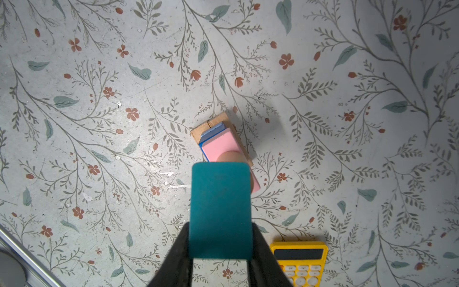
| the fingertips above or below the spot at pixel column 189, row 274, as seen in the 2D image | above |
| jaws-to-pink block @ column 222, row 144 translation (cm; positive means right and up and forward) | 0.2, 2.2, 6.2 |
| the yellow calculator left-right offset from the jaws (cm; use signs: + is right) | 12.1 |
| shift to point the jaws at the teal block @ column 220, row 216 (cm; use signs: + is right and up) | 0.1, 2.2 |
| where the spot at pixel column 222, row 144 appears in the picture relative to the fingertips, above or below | above |
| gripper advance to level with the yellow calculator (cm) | 7.9 |
